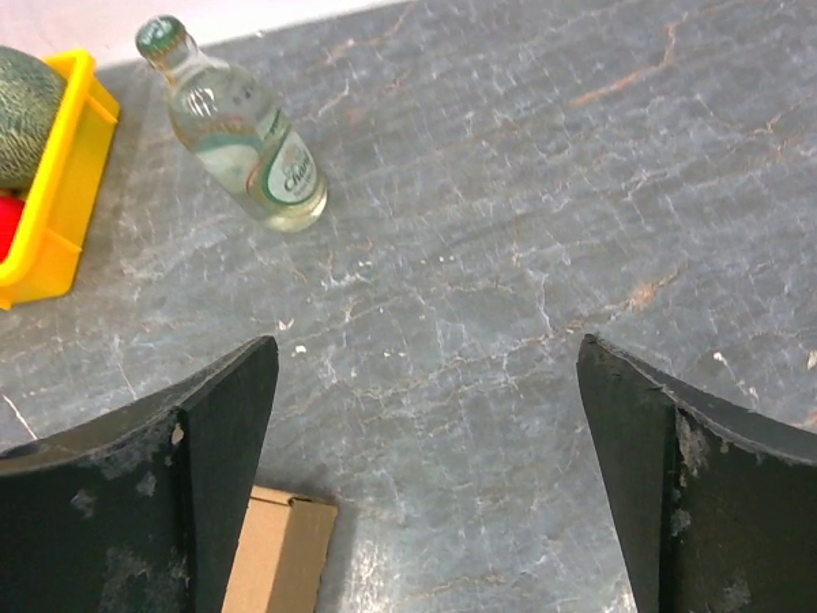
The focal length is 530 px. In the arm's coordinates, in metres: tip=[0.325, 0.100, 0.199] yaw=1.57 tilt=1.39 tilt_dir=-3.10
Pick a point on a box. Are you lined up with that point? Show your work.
Box: pixel (286, 534)
Going straight down, the gripper lands at: (507, 468)
Error right in the picture ~ -0.109 m
Error up in the picture ~ -0.035 m
Picture right, in the arm's axes = (cos(yaw), sin(yaw)) = (cos(1.57), sin(1.57)) = (0.001, 1.000)
Picture up, in the arm's axes = (-sin(yaw), cos(yaw)) = (-1.000, 0.001)
Move = error right * picture right + error up * picture up = -0.109 * (0.001, 1.000) + (-0.035) * (-1.000, 0.001) = (0.035, -0.109) m
Target = tip + move = (0.325, 0.100) + (0.035, -0.109) = (0.360, -0.009) m
Distance to move = sqrt(0.035**2 + (-0.109)**2) = 0.114 m
Lined up (within 0.02 m)? 0.114 >= 0.02, so no
